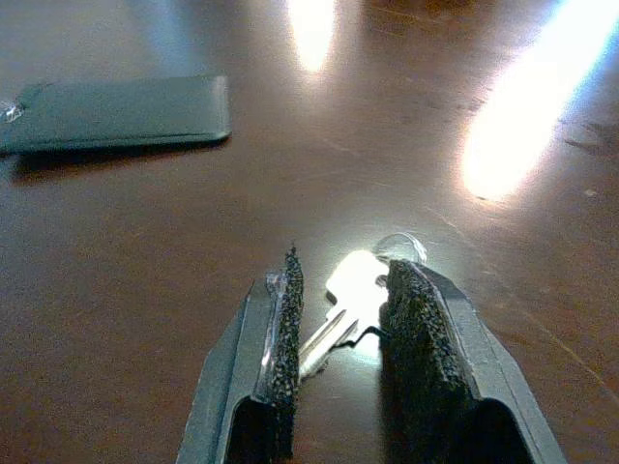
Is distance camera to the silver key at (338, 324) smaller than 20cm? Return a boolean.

True

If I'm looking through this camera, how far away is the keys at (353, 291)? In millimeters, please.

124

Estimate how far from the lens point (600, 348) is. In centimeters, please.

11.2

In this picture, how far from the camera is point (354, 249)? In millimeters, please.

138

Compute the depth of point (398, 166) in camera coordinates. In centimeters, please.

17.1

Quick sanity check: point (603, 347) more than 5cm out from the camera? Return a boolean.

True

